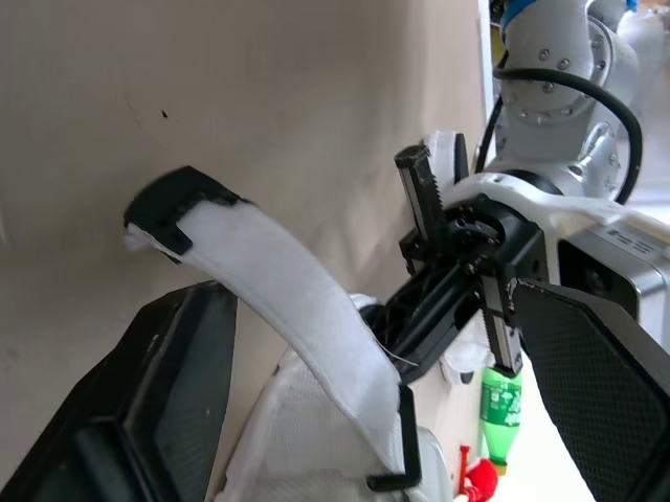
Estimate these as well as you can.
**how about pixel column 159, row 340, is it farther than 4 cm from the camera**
yes

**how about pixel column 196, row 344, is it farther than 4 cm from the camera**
yes

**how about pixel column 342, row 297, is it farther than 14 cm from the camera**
no

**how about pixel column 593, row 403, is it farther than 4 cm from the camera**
yes

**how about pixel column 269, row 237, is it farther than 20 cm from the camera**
no

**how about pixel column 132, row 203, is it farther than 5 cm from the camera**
yes

